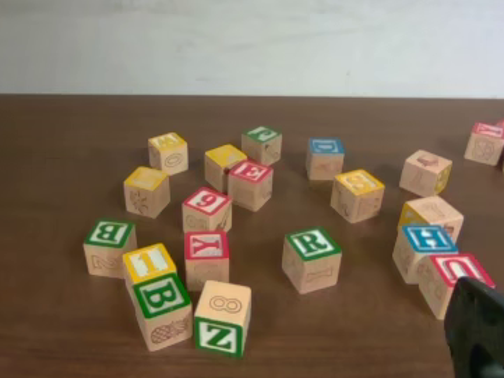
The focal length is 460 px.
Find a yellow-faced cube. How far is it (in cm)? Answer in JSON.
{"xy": [358, 190], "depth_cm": 37.2}
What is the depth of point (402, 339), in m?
0.284
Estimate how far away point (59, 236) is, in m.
0.379
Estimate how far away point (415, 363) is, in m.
0.270
